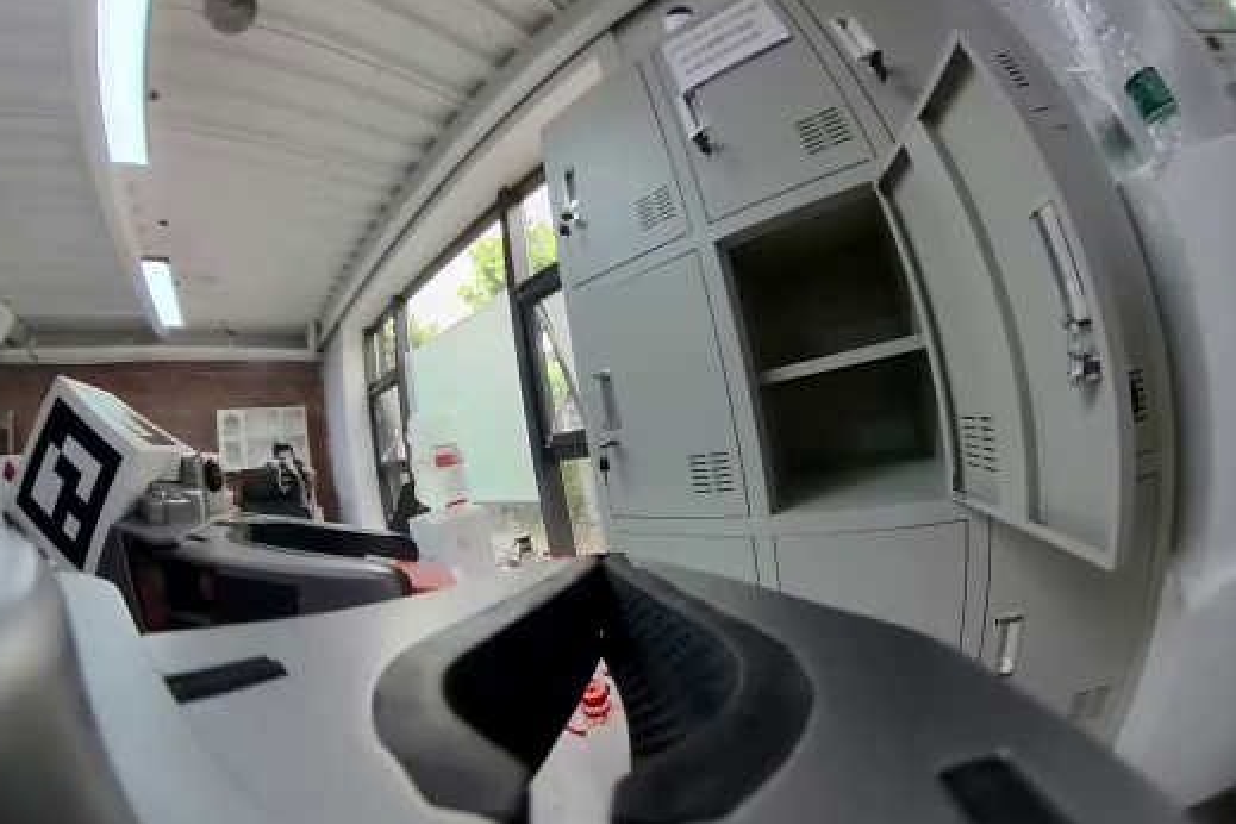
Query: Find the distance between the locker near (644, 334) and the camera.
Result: 23.1 inches
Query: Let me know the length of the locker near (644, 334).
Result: 15.8 inches
